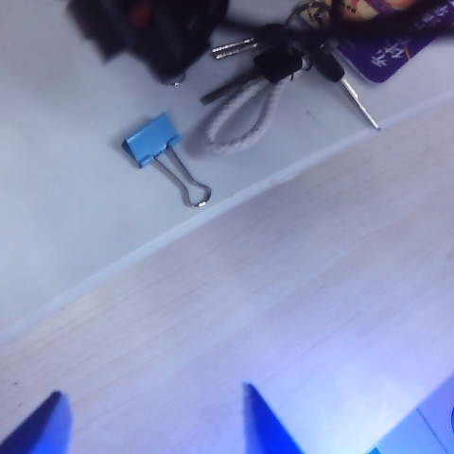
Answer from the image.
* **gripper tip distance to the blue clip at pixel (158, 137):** 14.1 centimetres
